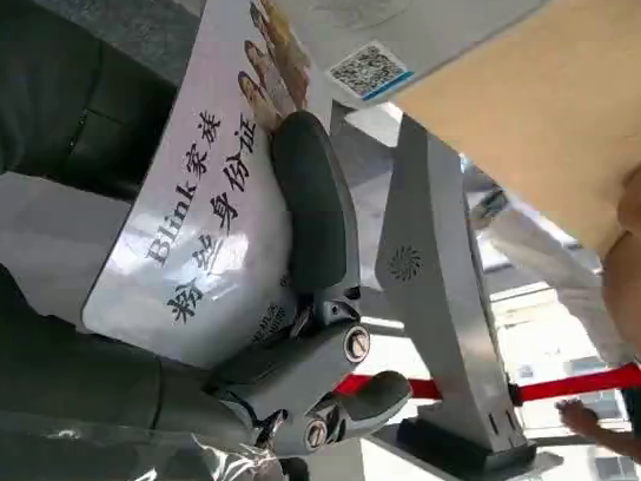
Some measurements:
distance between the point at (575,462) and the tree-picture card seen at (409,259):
tree-picture card not found
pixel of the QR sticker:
(369,72)
